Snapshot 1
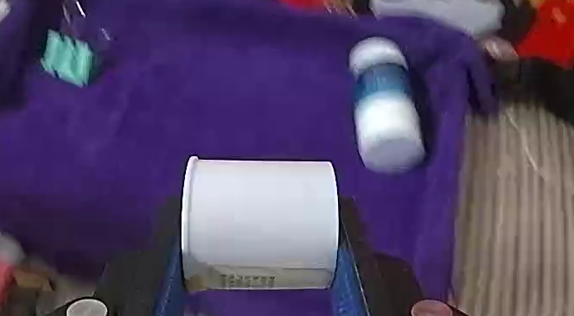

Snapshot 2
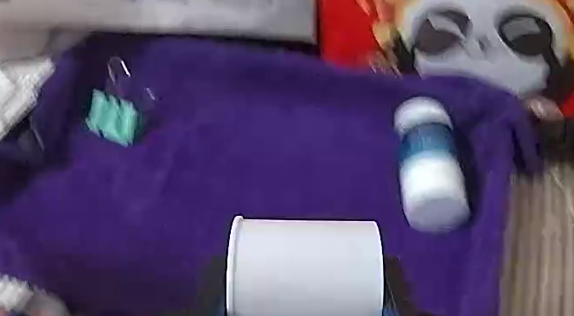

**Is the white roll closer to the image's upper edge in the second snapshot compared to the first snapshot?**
no

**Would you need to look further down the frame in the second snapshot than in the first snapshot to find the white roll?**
yes

